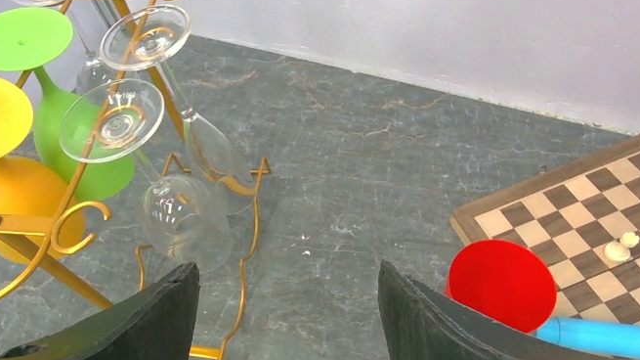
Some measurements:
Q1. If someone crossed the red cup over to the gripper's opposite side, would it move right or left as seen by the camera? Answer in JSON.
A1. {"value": "left"}

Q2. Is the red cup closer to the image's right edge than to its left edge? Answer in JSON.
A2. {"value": "yes"}

